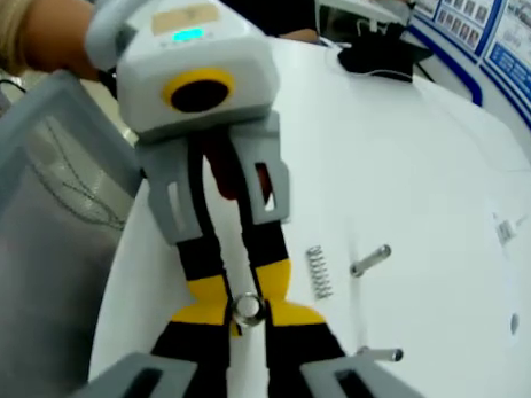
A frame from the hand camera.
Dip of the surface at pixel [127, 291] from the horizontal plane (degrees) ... 0
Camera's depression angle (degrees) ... 57
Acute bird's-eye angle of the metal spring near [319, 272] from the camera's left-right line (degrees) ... 80
